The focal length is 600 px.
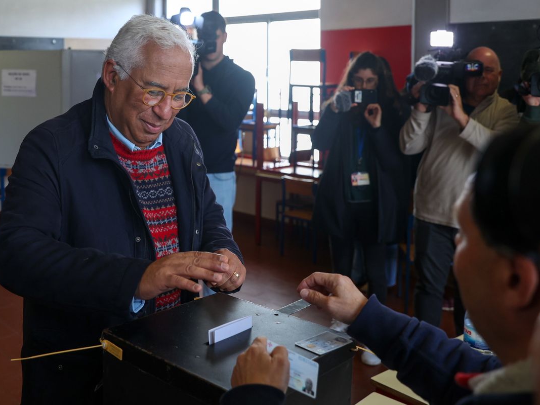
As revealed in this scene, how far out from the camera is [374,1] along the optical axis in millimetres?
5304

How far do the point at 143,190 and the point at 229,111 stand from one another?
196 centimetres

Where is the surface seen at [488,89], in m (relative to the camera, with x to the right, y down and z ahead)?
(1.11, -0.57, 3.08)

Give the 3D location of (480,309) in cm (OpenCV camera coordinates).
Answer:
(22, 11, 62)

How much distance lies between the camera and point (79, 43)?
23.3 feet

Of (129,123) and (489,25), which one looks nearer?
(129,123)

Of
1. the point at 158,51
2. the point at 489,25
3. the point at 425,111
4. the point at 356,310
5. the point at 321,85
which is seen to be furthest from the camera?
the point at 321,85

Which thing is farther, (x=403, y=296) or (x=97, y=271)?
(x=403, y=296)

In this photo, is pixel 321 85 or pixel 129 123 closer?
pixel 129 123

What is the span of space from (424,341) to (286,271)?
3.90m

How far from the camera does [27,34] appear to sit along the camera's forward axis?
21.9ft

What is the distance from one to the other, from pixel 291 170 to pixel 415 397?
13.6 ft

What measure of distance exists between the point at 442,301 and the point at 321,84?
111 inches

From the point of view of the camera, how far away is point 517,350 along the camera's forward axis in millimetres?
597

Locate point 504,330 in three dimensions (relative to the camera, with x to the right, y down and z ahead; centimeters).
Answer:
(23, 13, 60)

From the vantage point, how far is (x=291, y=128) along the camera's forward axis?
5423 mm

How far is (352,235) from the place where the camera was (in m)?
3.54

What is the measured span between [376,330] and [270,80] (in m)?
5.88

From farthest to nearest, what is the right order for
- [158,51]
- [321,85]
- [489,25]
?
[321,85]
[489,25]
[158,51]

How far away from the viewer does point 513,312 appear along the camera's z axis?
573 millimetres

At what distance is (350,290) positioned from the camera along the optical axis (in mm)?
1236

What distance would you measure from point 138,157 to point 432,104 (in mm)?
1857

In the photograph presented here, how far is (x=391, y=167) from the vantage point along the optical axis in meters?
3.50
